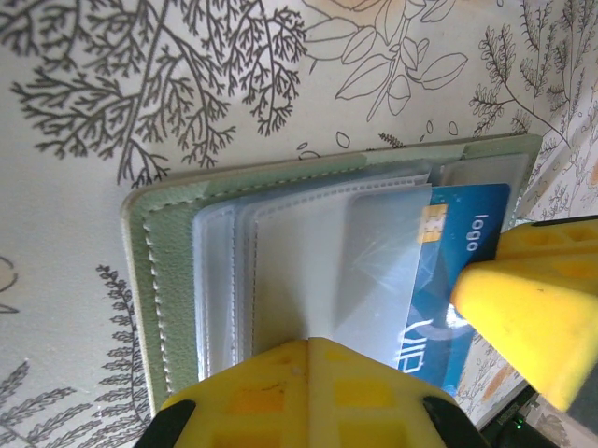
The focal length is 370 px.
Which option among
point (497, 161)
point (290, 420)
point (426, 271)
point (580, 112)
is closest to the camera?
point (290, 420)

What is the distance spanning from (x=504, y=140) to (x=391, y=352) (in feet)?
0.284

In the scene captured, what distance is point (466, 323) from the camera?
4.98 inches

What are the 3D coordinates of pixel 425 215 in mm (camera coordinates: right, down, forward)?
(34, -3, 100)

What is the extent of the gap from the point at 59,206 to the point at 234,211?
28 millimetres

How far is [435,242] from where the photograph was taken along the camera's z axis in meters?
0.105

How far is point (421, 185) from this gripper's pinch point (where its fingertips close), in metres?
0.055

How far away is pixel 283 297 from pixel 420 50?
2.77 inches

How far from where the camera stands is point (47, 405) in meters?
0.069

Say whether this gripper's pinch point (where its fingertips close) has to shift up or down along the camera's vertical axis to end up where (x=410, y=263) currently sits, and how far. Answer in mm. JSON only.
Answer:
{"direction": "up", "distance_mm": 23}

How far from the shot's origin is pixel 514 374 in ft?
1.179

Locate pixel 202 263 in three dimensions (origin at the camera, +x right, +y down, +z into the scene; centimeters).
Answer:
(-1.9, 0.8, 7.1)

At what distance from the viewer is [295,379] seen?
71 mm

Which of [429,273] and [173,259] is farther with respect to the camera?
[429,273]

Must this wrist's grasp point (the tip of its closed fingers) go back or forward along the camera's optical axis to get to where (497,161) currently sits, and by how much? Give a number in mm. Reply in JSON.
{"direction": "forward", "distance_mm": 40}

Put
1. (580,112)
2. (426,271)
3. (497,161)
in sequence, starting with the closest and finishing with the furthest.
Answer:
1. (426,271)
2. (497,161)
3. (580,112)

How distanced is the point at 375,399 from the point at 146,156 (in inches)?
2.45

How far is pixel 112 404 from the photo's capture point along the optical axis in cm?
7.8

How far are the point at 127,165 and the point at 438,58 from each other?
83 mm

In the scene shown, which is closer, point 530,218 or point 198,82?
point 198,82

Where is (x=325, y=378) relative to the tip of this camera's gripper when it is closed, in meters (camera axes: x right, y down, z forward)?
(0.003, -0.004, -0.023)

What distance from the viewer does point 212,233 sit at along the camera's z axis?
6.9 cm

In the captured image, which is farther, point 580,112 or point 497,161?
point 580,112

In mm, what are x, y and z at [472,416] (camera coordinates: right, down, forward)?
(150, 170, 318)

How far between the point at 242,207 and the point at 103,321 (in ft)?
0.113

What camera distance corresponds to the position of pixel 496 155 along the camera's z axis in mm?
132

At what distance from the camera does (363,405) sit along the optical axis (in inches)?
2.81
